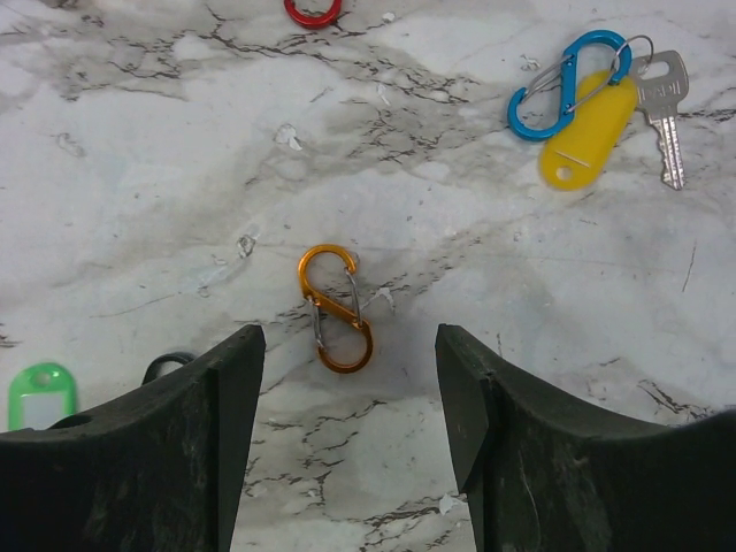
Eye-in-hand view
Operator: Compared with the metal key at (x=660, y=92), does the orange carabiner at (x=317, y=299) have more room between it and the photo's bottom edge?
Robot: no
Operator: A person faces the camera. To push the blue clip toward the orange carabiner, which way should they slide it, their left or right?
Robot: right
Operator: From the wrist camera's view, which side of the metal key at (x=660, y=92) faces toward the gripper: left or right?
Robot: left
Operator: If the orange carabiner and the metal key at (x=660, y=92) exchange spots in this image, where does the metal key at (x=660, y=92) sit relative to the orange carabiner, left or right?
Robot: left
